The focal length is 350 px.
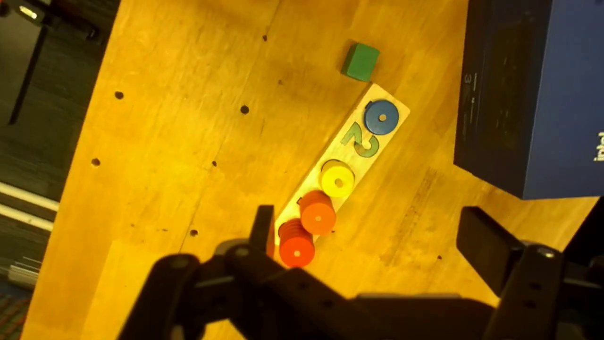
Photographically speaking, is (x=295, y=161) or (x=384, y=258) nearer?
(x=295, y=161)

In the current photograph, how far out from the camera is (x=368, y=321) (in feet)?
0.248

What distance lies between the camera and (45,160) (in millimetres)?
1238

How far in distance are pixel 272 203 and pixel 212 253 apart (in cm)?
9.9

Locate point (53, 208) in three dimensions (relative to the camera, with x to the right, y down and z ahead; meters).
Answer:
(-0.929, 0.134, 1.289)

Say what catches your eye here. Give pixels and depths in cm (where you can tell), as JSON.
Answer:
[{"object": "squat yellow rings", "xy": [338, 176]}, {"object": "pale wooden board", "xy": [336, 151], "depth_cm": 38.5}, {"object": "green numeral", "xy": [350, 133], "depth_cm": 38.0}]

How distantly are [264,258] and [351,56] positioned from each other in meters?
0.275

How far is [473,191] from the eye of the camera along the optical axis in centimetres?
42.2

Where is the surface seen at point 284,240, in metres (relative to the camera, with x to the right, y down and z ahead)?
(-0.020, 0.072, 0.366)

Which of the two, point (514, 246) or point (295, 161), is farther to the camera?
point (295, 161)

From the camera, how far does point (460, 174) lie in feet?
1.360

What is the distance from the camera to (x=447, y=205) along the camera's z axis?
42.5 cm

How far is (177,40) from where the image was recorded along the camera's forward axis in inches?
13.98

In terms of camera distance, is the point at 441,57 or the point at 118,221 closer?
the point at 441,57

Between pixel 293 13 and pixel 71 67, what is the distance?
1109 millimetres

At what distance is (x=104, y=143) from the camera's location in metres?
0.379

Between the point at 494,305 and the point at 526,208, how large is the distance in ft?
0.468

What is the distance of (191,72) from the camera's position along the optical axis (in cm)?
36.4
